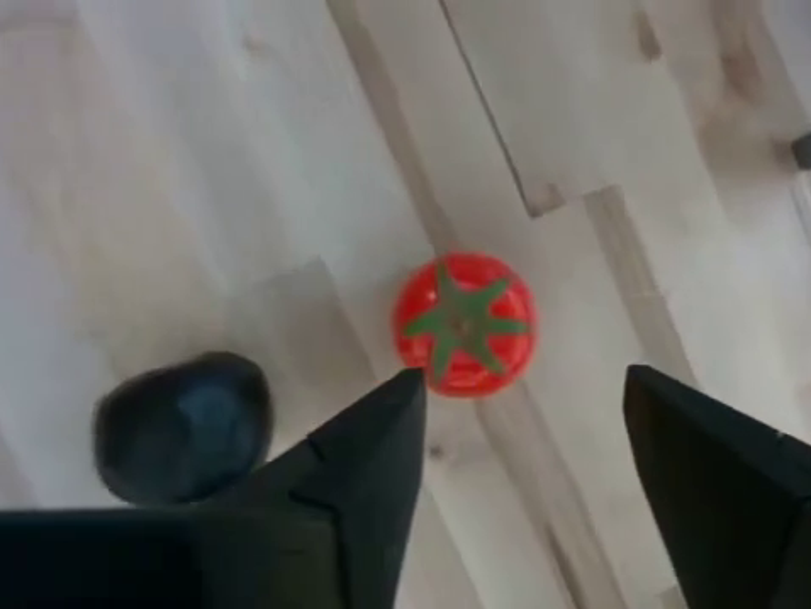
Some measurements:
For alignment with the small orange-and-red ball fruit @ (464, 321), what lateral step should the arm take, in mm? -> Left 18mm
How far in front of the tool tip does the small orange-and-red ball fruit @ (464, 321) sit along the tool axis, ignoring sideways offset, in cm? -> 7.9cm
